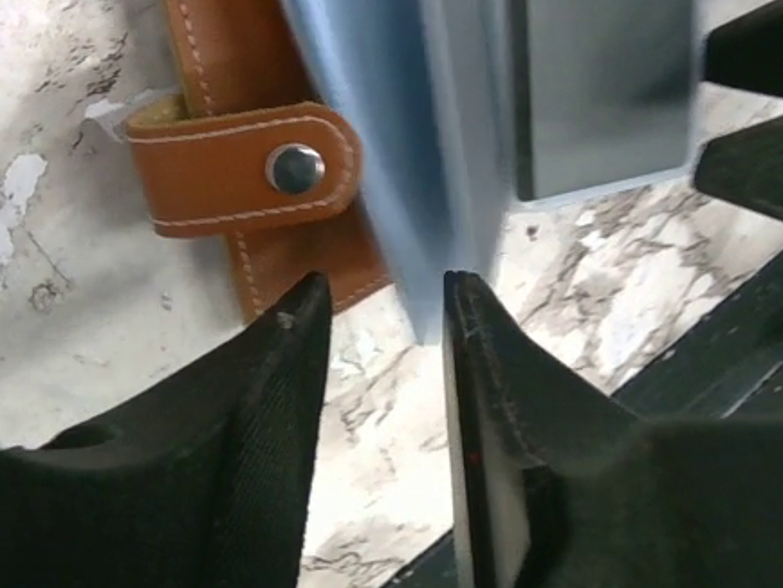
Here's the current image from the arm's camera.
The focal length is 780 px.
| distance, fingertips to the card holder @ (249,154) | 36 millimeters |
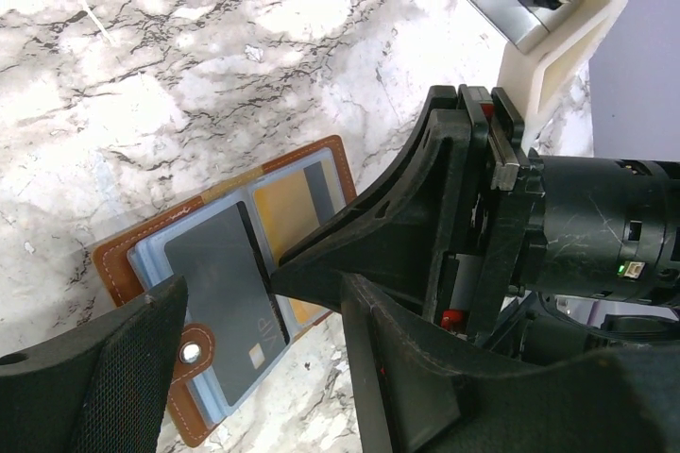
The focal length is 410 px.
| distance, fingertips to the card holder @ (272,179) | 85 millimeters |
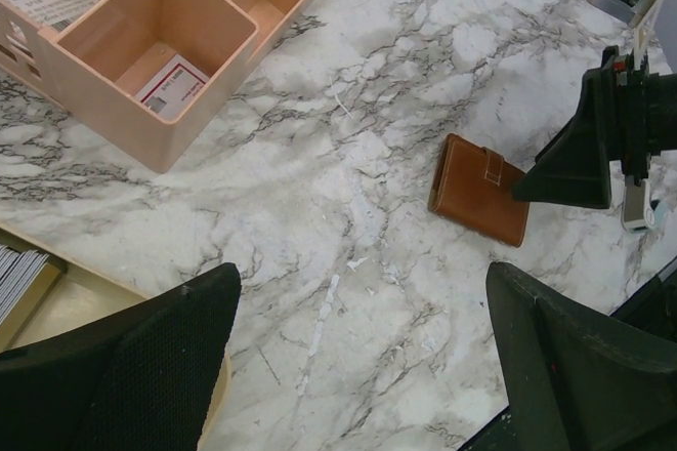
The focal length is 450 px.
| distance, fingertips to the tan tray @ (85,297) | 205 millimeters |
